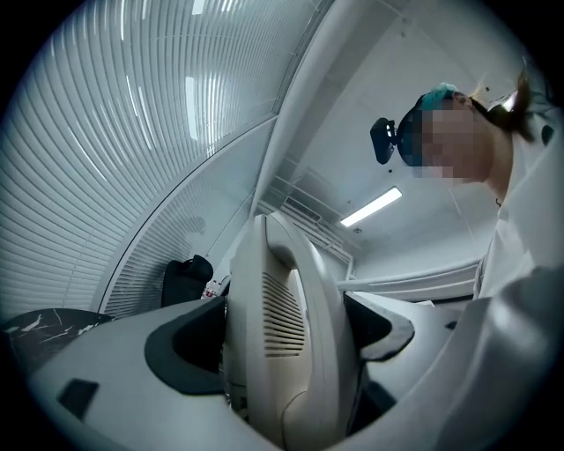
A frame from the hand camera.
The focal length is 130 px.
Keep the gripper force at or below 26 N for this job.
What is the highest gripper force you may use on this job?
26 N

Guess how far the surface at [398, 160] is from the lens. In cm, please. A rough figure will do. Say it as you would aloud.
one hundred fifty-two centimetres

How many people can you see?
Just one

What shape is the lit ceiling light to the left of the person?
A long, thin rectangle

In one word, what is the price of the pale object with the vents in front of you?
Unknown

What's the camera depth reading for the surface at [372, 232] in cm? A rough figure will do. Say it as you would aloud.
two hundred eighty centimetres

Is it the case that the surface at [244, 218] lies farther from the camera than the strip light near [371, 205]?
yes

